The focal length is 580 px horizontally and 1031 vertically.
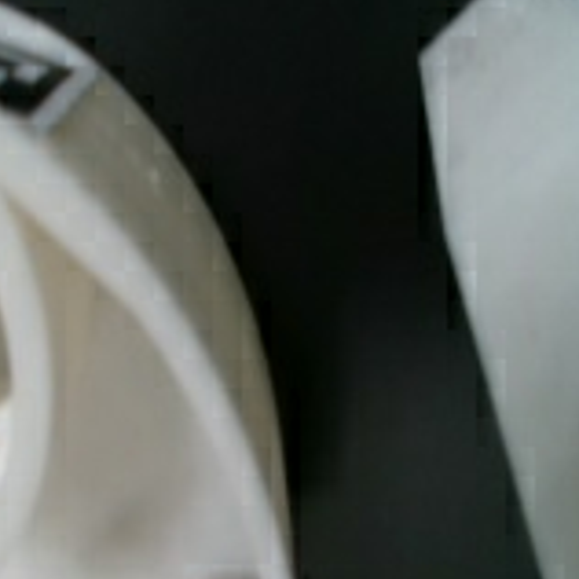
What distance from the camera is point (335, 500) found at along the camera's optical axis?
9.9 centimetres

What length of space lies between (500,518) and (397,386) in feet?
0.080

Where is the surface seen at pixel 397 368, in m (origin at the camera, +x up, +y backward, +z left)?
(-0.007, -0.096, -0.018)

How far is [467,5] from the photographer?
0.281 ft

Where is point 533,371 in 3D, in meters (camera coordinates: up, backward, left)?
(-0.005, -0.059, -0.024)

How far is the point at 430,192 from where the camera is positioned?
0.090 meters

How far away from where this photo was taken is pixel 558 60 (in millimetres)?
60

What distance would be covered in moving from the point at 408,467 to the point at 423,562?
0.038 feet

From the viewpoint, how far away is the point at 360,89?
0.086 meters

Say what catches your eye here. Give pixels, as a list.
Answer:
- seat (53, 324)

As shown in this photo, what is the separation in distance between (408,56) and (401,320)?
2.3cm

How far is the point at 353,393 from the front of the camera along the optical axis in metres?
0.095

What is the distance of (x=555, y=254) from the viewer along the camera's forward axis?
0.186ft

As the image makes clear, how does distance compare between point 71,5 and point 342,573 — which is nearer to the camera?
point 71,5

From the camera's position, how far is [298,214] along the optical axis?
0.089 metres

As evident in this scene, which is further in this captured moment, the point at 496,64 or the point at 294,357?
the point at 294,357

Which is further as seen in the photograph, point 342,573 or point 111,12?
point 342,573
